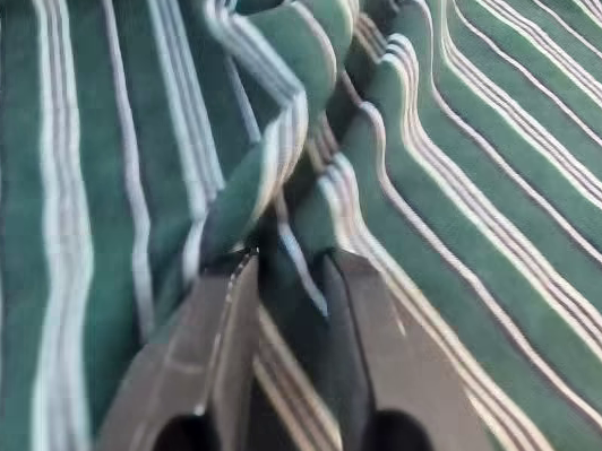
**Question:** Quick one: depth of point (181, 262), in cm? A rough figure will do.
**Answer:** 9

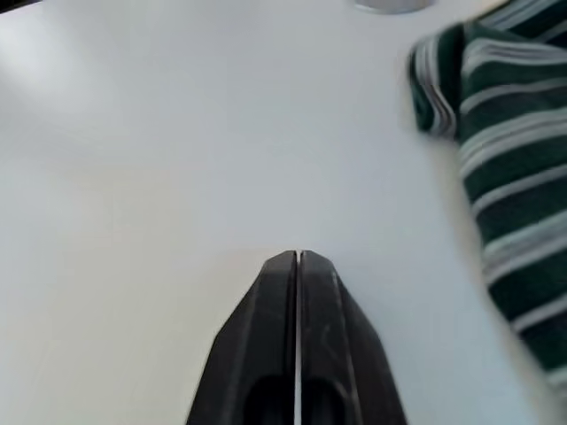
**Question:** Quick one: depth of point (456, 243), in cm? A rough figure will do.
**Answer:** 12

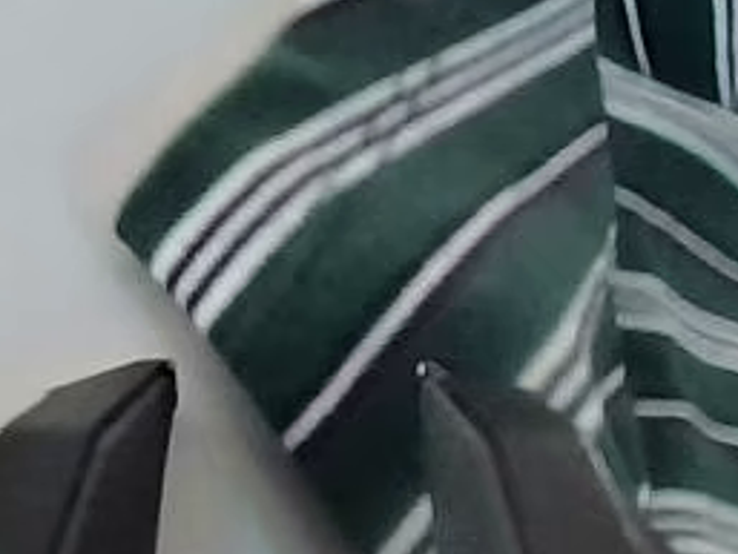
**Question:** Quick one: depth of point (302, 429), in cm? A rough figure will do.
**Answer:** 11

